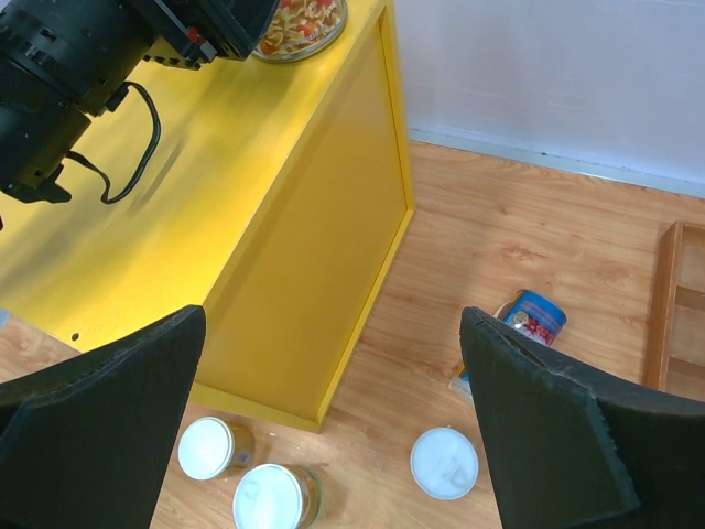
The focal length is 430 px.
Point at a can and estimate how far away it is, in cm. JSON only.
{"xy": [532, 314], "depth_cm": 48.8}
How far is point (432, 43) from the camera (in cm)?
57.6
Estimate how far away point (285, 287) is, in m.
0.35
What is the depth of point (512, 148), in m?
0.67
